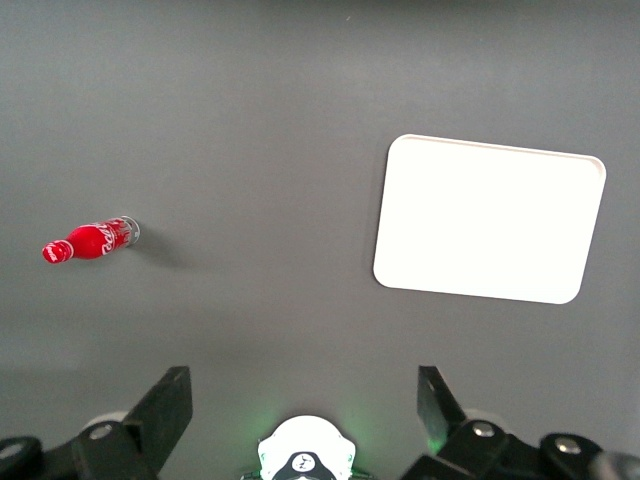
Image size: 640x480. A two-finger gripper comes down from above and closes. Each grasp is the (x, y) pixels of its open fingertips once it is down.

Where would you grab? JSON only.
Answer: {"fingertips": [[65, 271], [71, 228]]}

